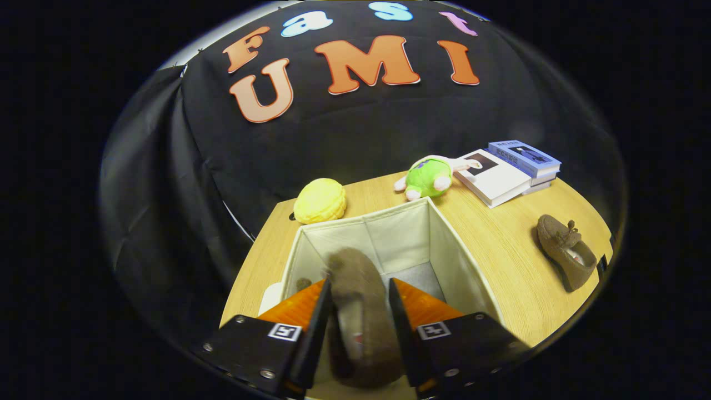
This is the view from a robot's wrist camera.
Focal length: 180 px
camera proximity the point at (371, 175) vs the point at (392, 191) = the point at (392, 191)
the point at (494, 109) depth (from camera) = 21.2 inches
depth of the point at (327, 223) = 9.8 inches
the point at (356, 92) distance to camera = 21.4 inches
